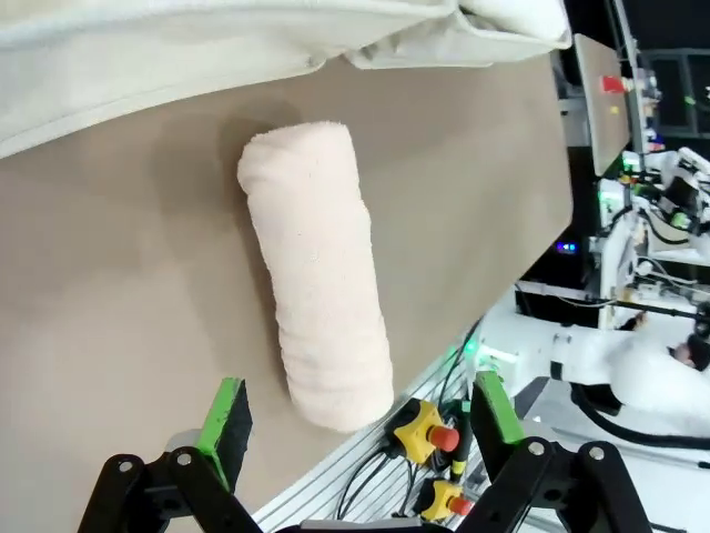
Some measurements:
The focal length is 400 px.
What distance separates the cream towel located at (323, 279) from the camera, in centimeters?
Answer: 24.0
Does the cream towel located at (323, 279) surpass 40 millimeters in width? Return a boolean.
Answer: true
